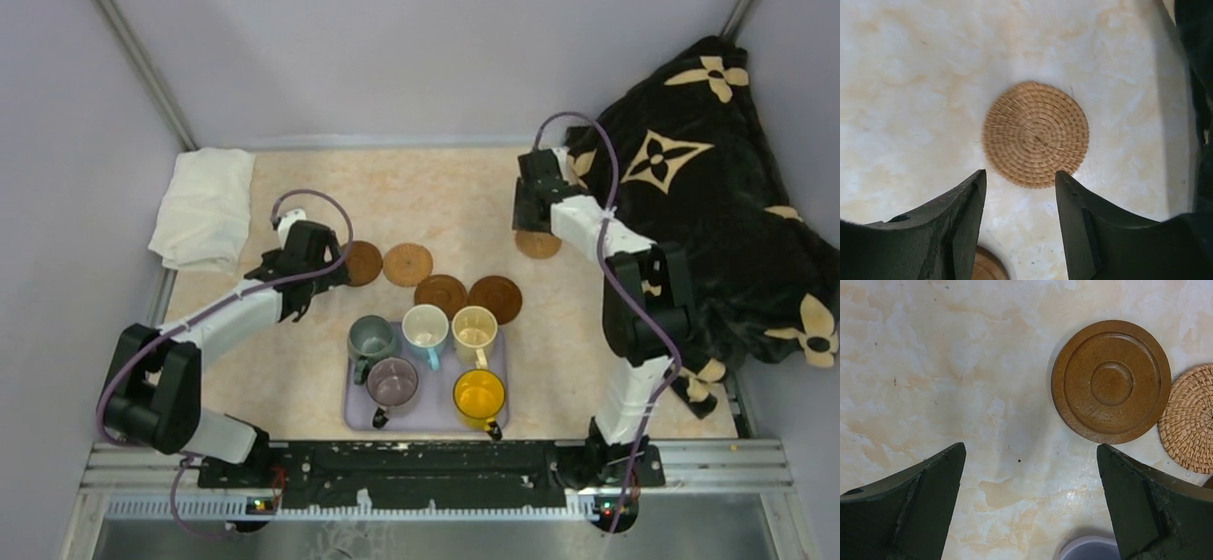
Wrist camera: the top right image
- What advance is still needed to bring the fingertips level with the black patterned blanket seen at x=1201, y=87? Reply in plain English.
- Moving straight along its axis, the tool tip reaches the level of the black patterned blanket seen at x=1201, y=87 after 8.8 centimeters.
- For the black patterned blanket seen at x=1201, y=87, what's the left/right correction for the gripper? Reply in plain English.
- Measured left/right from the fingertips, the black patterned blanket seen at x=1201, y=87 sits 16.3 centimeters right.
